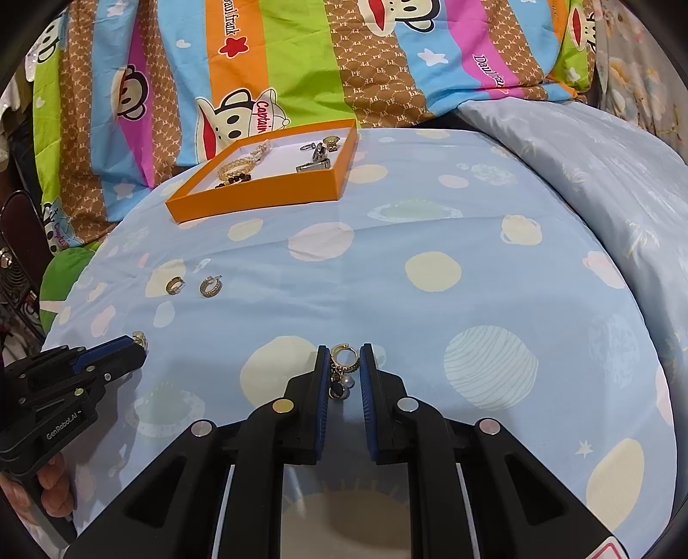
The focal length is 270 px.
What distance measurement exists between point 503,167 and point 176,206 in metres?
0.377

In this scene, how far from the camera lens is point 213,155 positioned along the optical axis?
1.552 feet

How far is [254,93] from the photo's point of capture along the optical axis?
42.8 centimetres

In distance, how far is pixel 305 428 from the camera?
6.8 centimetres

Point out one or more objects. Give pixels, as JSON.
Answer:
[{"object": "pale grey cover", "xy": [602, 172]}]

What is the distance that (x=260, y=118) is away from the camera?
0.454 meters

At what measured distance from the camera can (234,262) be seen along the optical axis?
0.648 feet

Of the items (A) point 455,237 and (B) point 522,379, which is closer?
(B) point 522,379

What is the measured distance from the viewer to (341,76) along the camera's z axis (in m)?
0.407

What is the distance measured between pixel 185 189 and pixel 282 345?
0.273 meters

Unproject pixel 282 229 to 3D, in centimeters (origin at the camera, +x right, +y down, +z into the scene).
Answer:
(-5.3, -5.0, 21.4)

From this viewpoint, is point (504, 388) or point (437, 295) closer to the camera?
point (504, 388)

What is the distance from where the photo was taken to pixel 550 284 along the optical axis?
136 mm

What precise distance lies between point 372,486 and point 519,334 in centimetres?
10.6

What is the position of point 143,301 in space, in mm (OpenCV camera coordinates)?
(-185, 11, 192)

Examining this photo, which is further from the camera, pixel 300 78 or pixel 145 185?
pixel 145 185

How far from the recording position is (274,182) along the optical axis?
0.224 m

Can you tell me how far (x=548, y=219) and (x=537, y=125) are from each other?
0.217 m
